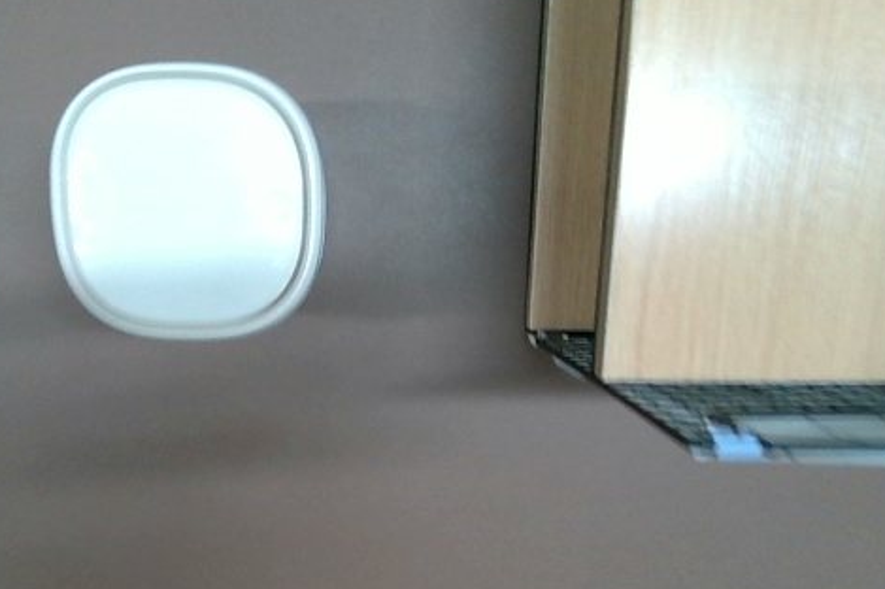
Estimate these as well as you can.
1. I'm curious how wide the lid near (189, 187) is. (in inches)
approx. 5.2 inches
